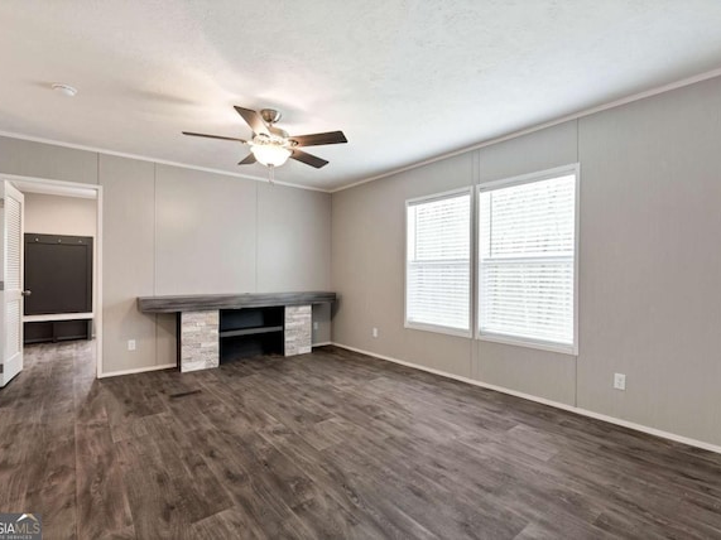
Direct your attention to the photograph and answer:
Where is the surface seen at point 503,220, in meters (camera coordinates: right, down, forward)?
(1.46, -0.51, 3.77)

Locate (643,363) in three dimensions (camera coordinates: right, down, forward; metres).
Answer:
(2.18, 0.73, 2.84)

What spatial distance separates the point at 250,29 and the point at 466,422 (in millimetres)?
3153

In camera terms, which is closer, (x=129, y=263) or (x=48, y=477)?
(x=48, y=477)

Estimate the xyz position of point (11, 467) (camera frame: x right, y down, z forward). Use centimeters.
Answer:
(-216, 123, 234)

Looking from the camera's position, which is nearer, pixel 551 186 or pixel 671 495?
pixel 671 495

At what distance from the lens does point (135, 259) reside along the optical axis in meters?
4.54

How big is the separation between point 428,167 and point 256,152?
7.50 feet

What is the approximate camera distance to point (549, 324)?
3.41 meters

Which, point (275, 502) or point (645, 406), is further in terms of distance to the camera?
point (645, 406)

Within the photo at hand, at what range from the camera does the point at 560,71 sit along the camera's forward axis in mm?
2524

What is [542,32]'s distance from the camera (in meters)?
2.12

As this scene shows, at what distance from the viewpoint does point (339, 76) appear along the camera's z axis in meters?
2.63

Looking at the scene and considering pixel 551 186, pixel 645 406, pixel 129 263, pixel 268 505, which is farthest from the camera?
pixel 129 263

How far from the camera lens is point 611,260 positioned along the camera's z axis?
302cm

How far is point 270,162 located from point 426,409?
100 inches

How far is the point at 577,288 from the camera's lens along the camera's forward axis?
10.5 ft

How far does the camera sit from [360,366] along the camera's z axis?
481 cm

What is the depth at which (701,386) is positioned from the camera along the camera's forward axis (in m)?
2.58

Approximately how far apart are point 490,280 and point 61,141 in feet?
15.8

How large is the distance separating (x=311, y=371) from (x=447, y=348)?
1.68 meters

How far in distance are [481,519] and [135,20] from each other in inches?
126

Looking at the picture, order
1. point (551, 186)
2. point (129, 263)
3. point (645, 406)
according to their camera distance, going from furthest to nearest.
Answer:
point (129, 263) > point (551, 186) > point (645, 406)
